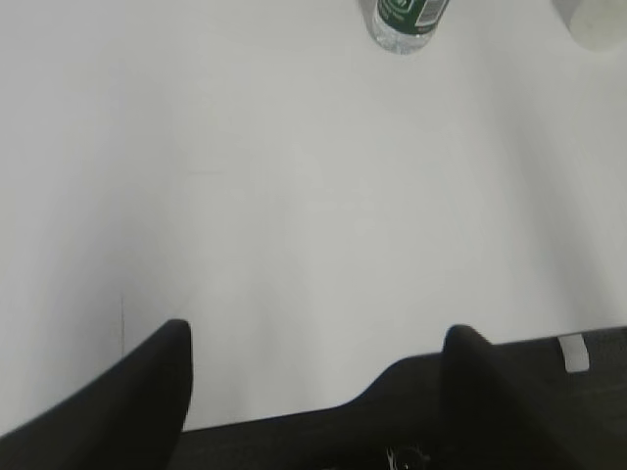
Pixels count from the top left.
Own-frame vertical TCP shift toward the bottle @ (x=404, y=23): up
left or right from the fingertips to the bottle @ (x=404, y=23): right
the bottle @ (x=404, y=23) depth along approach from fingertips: 34.8 centimetres
